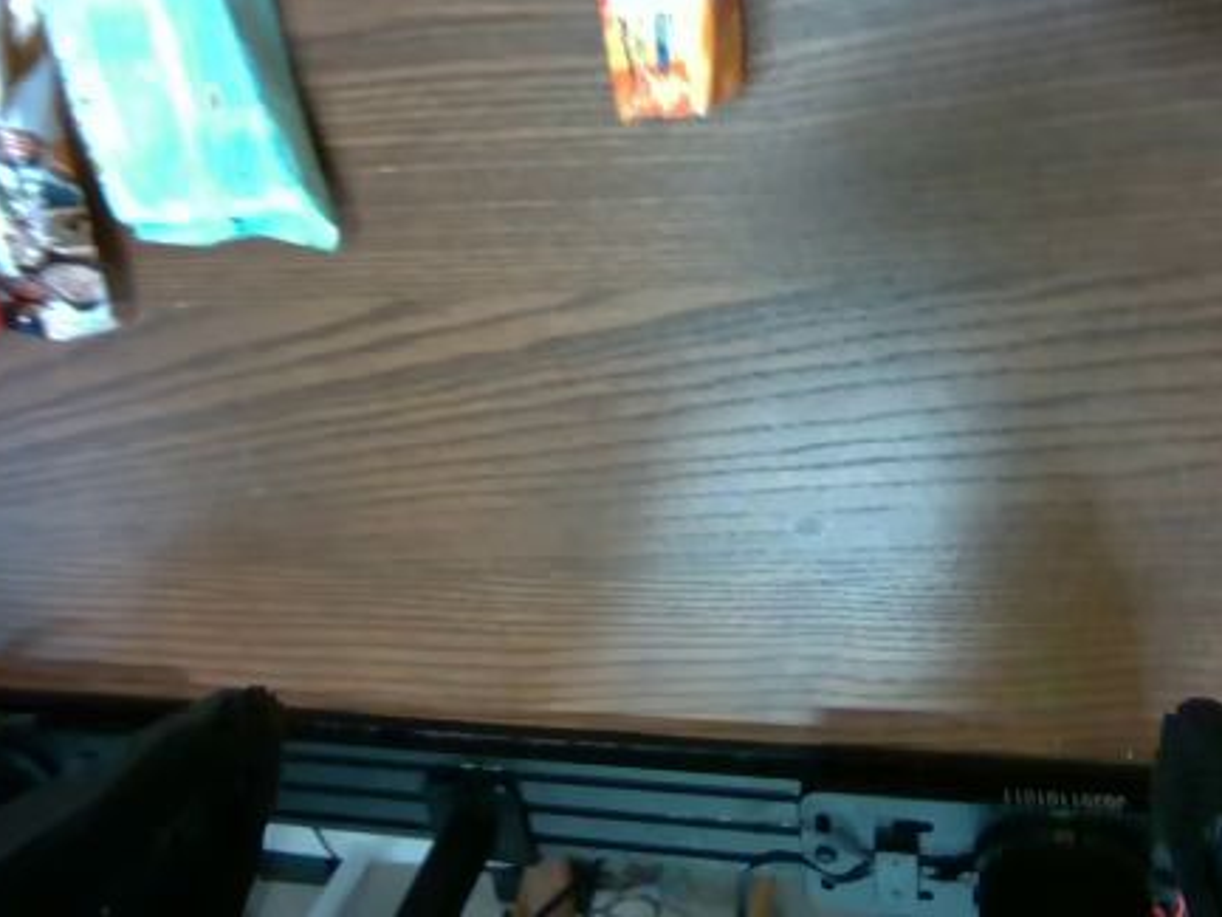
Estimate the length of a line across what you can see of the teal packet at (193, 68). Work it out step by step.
Actual size ≈ 7.0 cm
Opposite edges: (71, 102), (283, 45)
Apparent size = √((283 − 71)² + (102 − 45)²) = 220 px
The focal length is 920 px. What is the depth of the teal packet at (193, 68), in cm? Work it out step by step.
Depth = focal length × actual size ÷ apparent size = 920 × 7.0 ÷ 220 = 29.3 cm
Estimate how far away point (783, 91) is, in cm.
27.0
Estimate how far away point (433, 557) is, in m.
0.377
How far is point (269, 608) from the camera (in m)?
0.410
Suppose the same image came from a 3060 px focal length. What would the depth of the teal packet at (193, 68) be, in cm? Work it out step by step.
Depth = focal length × actual size ÷ apparent size = 3060 × 7.0 ÷ 220 = 97.4 cm
